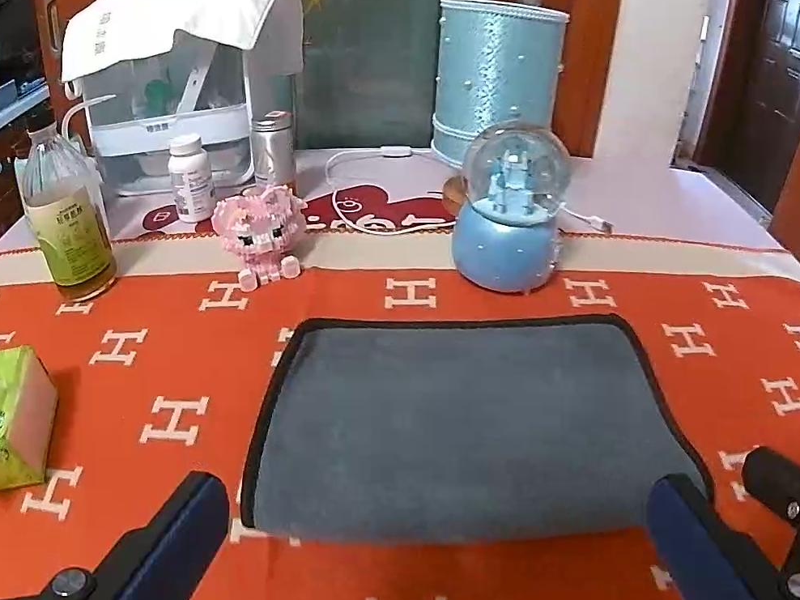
Edge to edge, how wide is the blue snow globe, in cm? Answer in a sentence.
To grasp the blue snow globe, the gripper must open about 8.4 centimeters.
